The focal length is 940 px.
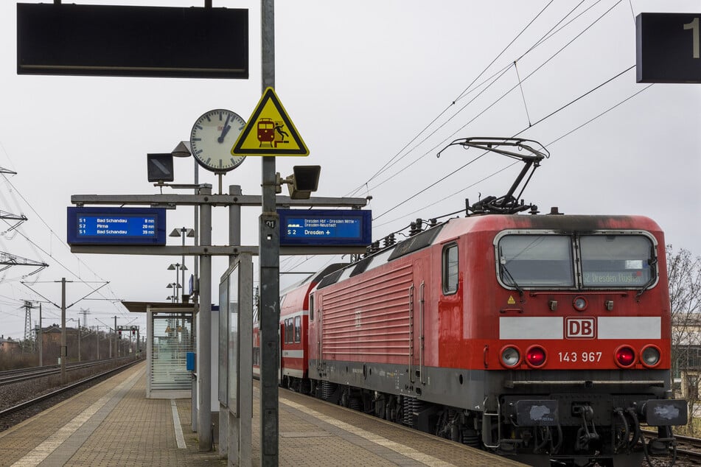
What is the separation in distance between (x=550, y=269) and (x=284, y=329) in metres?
17.6

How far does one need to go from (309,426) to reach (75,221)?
5.14 metres

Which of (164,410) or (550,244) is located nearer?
(550,244)

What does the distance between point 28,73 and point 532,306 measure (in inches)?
236

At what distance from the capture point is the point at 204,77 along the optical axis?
26.5 feet

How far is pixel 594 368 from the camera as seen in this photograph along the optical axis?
10.7 metres

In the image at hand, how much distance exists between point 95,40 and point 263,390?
128 inches

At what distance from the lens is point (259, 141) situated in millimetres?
7973

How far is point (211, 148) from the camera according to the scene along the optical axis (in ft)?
42.7

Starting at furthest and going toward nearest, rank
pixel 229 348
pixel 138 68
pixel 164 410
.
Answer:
1. pixel 164 410
2. pixel 229 348
3. pixel 138 68

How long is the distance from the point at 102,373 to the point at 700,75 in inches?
1734

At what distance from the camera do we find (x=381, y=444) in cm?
1230

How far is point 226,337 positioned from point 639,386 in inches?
185

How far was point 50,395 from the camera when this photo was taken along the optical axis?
28.3m

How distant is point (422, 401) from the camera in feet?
44.9

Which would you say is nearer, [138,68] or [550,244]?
[138,68]

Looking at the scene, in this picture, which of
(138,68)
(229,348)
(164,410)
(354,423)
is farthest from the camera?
(164,410)

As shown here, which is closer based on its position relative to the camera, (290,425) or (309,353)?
(290,425)

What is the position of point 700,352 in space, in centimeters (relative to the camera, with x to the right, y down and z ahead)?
(1306, 444, 3519)

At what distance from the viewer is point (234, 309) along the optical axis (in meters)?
9.83

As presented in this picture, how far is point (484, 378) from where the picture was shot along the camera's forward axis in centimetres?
1055

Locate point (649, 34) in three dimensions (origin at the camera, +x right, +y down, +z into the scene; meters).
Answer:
(2.79, -1.87, 8.83)

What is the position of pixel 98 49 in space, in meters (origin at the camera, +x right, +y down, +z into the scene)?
(-2.11, -1.54, 7.90)
